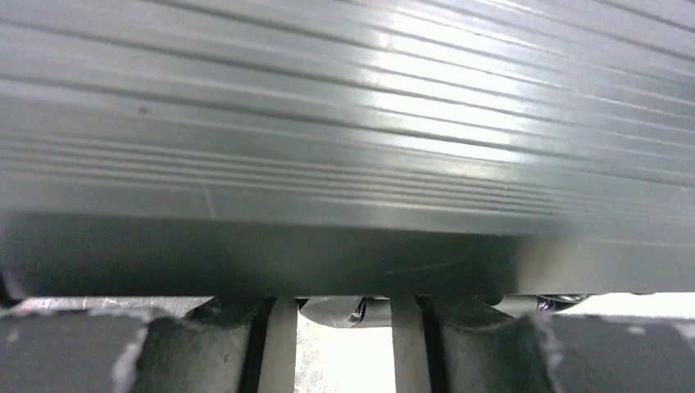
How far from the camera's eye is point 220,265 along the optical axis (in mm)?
69

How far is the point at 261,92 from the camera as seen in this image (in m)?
0.062

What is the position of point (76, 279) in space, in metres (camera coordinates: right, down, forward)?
(-0.050, 0.015, 0.064)

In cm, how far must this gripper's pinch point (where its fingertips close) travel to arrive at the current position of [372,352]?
6.3

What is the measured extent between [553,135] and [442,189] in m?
0.028

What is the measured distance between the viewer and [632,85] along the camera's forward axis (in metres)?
0.079

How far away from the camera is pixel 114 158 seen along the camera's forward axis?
2.32 inches

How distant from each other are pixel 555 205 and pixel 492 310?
3.0cm

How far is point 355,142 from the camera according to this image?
0.221ft

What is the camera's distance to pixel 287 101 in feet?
0.207

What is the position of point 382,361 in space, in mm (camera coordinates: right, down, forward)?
(15, 81, 175)

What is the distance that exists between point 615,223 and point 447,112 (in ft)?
0.174

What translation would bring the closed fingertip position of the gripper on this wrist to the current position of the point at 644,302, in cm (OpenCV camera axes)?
(18.9, 4.9, 7.6)

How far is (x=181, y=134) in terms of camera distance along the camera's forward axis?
6.1 centimetres

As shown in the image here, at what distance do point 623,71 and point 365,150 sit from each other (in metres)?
0.060

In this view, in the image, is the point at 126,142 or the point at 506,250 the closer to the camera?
the point at 126,142

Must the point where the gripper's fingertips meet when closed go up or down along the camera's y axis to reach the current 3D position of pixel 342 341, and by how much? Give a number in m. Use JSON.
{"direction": "down", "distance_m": 0.050}

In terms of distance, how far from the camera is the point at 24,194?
5.7cm

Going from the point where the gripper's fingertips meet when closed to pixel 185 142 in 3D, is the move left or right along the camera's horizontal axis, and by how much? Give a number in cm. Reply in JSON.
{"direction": "left", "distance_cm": 2.7}

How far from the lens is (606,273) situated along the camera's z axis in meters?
0.092

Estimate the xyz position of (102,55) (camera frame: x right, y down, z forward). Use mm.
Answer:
(-40, -23, 56)

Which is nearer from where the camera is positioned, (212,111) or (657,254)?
(212,111)

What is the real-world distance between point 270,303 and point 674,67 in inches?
4.18

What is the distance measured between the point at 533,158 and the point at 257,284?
0.212ft
